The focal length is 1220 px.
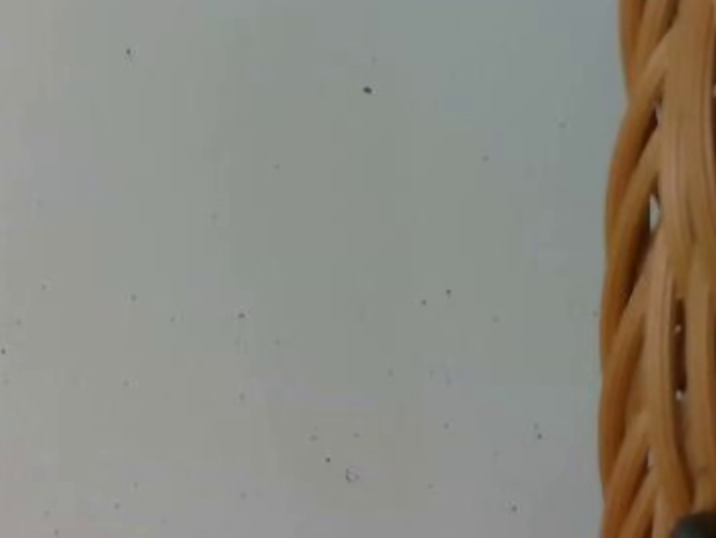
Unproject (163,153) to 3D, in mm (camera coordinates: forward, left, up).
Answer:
(238, 38, 23)

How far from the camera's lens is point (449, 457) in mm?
263

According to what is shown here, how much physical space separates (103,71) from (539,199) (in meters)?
0.10

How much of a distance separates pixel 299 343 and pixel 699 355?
13.6 cm

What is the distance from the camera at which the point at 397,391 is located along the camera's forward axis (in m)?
0.26

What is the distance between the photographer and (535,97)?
26.4cm

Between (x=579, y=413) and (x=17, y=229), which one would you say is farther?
(x=579, y=413)

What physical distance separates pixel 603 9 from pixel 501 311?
70mm

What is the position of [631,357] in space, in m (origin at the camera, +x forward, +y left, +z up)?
(0.136, -0.030, -0.010)

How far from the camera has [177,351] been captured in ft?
0.79

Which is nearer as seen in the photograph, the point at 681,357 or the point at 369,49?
the point at 681,357

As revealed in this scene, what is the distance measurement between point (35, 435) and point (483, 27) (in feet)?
0.40

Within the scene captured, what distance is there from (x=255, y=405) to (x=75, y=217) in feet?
0.17

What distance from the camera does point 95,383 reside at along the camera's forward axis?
23.6cm

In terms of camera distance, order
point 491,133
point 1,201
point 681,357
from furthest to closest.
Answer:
point 491,133
point 1,201
point 681,357

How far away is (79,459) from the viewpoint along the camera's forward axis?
236mm

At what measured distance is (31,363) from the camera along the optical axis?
23.2cm

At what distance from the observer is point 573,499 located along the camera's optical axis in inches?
10.76

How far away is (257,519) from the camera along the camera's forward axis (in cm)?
24.9

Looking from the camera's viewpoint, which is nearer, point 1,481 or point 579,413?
point 1,481

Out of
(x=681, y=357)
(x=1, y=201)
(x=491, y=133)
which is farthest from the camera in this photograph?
(x=491, y=133)

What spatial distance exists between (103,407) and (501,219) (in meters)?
0.09

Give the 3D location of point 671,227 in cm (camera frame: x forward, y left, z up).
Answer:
(12.3, -3.1, 0.4)
